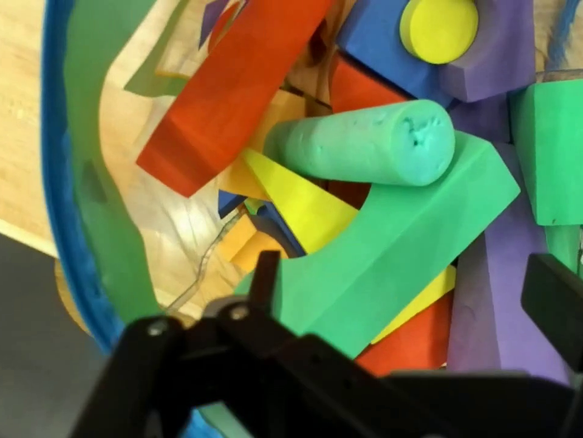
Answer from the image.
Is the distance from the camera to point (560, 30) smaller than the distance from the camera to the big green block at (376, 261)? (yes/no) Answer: no
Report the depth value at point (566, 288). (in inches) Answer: Around 5.0 inches.
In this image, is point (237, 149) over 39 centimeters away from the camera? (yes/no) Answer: no
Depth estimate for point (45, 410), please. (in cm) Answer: Point (45, 410) sits about 206.9 centimeters away.
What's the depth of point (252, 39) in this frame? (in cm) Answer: It's 22.8 centimeters away.
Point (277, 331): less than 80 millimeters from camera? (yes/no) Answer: no
